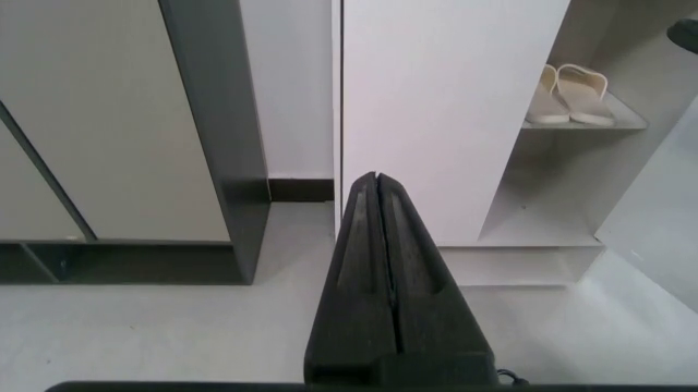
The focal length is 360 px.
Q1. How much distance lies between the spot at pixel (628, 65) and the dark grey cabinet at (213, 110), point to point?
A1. About 29.6 in

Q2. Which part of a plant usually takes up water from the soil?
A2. The roots usually take up water from the soil.

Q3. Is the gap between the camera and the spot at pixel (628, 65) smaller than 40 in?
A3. Yes

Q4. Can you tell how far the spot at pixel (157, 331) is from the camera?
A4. About 29.2 in

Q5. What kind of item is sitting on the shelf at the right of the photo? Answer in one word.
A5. Footwear

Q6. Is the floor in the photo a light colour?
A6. Yes, the floor is a light colour.

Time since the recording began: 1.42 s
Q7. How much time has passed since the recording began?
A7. 1.42 seconds

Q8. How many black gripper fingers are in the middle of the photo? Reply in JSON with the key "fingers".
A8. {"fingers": 2}

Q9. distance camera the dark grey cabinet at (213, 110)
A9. About 22.4 in

